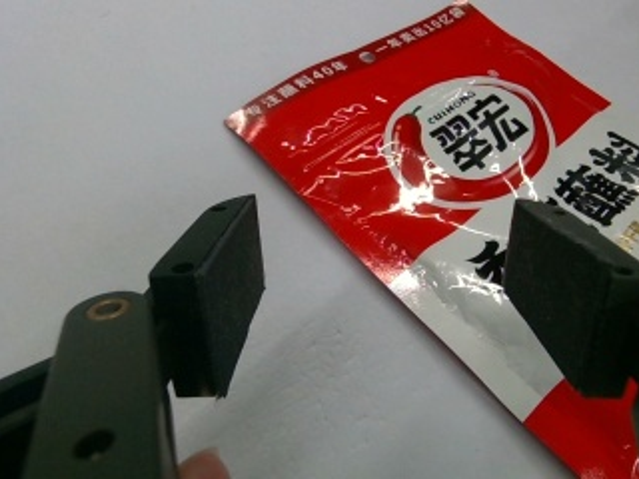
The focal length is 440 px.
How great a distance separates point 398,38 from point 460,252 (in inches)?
4.97

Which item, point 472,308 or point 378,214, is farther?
point 378,214

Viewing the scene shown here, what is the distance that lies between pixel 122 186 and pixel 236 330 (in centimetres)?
10.3

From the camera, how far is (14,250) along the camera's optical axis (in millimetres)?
153

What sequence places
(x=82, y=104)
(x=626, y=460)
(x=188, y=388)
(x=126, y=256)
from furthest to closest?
(x=82, y=104), (x=126, y=256), (x=626, y=460), (x=188, y=388)

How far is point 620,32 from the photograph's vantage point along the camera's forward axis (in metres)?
0.24

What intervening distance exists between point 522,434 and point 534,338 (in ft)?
0.09

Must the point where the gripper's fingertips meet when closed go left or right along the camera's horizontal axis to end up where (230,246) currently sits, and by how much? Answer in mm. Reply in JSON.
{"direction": "left", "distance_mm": 31}

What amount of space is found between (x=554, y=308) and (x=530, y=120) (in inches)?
5.00

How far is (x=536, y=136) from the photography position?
180mm

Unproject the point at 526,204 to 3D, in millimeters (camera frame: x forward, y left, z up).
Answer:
(100, -49, 8)

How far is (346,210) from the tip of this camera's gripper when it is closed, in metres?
0.05

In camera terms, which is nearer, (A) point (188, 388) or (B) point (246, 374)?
(A) point (188, 388)

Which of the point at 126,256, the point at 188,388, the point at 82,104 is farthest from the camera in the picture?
the point at 82,104

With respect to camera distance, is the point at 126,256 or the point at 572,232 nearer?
the point at 572,232

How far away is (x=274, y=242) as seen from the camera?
158 millimetres

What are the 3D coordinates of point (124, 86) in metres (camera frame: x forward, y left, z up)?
(0.195, 0.084, 0.066)

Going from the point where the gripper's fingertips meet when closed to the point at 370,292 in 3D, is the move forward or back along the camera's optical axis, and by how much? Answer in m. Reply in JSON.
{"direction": "forward", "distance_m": 0.041}

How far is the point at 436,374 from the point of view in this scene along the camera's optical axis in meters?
0.13

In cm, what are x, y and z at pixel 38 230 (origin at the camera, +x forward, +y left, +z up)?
(15.7, 9.6, 0.3)

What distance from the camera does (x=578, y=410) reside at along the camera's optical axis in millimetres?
119

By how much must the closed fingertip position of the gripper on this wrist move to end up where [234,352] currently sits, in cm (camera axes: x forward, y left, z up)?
(-1.8, 3.1, -2.7)

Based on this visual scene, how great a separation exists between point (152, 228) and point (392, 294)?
0.09 meters

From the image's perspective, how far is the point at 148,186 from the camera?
0.17 m

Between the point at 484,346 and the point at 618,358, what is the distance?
0.201 feet

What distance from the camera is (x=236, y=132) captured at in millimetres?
181

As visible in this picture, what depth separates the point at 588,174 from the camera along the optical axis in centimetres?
16.8
